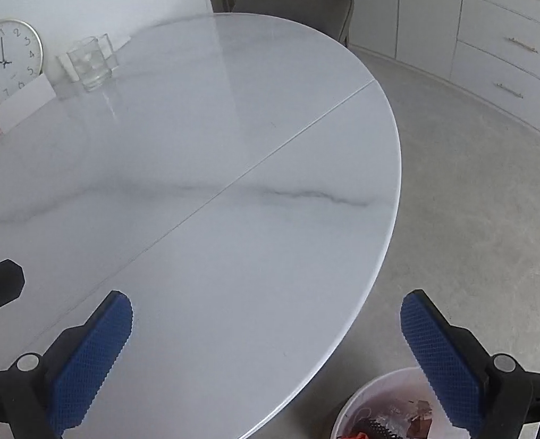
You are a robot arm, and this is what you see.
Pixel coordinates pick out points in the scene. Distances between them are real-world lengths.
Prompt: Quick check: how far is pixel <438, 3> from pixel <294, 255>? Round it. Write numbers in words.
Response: one hundred eighty-four centimetres

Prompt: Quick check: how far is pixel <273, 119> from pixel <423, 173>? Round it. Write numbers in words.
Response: one hundred ten centimetres

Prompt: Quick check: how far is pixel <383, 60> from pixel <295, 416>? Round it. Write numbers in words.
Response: two hundred thirteen centimetres

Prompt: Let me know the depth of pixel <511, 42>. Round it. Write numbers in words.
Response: one hundred nineteen centimetres

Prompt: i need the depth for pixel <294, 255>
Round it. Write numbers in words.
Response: thirty-six centimetres

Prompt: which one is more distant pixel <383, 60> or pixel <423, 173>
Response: pixel <383, 60>

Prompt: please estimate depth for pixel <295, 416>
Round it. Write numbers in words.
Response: eighty-eight centimetres

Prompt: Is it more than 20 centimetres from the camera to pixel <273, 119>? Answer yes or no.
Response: yes

